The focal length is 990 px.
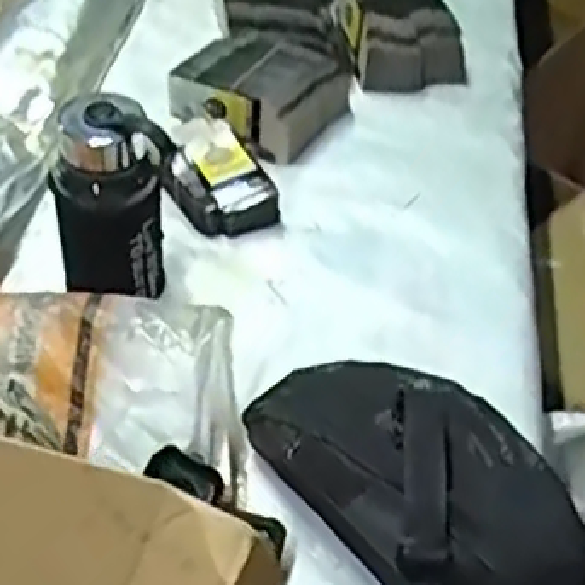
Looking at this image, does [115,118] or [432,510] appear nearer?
[432,510]

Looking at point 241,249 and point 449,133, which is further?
point 449,133

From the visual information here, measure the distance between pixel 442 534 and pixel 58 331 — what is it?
0.280m

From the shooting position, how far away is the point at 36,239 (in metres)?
0.881

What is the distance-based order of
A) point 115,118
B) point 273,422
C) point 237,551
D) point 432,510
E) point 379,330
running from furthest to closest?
point 379,330, point 115,118, point 273,422, point 432,510, point 237,551

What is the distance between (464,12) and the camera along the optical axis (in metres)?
1.199

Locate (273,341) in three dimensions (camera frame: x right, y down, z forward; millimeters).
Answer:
(-16, 41, 823)

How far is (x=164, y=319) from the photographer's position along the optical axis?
0.663m

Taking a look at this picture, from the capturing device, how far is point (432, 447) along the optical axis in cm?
61.4

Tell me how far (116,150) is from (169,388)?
0.192 meters

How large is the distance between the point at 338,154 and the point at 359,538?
1.506 feet

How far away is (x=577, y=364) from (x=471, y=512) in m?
0.603

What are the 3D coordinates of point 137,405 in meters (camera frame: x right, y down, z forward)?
(-0.103, 0.075, 0.652)

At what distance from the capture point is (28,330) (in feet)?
2.145

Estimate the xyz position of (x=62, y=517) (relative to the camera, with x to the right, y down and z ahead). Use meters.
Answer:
(-0.099, 0.097, 0.420)

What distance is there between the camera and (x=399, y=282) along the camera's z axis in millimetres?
850

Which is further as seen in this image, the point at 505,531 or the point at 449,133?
the point at 449,133

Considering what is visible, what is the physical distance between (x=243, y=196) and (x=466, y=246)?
0.676 ft

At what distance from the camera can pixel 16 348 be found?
2.138 ft

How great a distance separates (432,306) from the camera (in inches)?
32.87

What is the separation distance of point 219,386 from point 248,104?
0.348m

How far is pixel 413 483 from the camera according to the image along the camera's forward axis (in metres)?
0.598

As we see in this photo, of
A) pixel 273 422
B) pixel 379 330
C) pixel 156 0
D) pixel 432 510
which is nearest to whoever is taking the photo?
pixel 432 510
